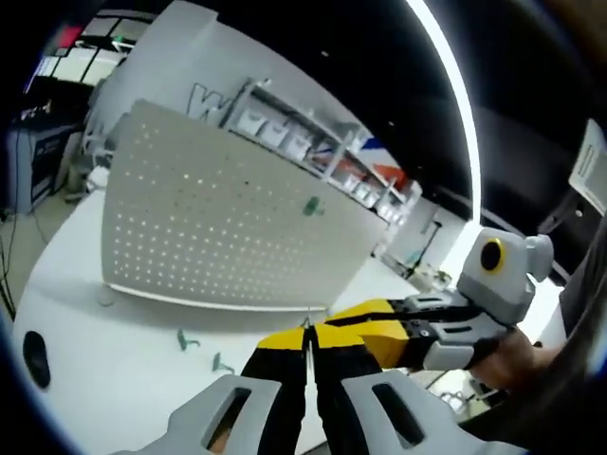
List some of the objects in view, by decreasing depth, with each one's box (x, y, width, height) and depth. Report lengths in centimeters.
white storage bin: [377, 202, 15, 17]; 421.3 cm
white storage bin: [364, 191, 16, 17]; 343.7 cm
white storage bin: [354, 182, 17, 19]; 324.6 cm
white storage bin: [343, 174, 17, 17]; 314.9 cm
white storage bin: [281, 134, 30, 26]; 225.3 cm
white storage bin: [258, 120, 30, 27]; 205.4 cm
white storage bin: [236, 108, 31, 28]; 183.7 cm
metal shelf rack: [220, 80, 187, 130]; 183.1 cm
green plastic hook: [303, 196, 18, 20]; 42.8 cm
white perforated board: [102, 101, 284, 209]; 31.0 cm
green plastic hook: [212, 353, 23, 21]; 29.2 cm

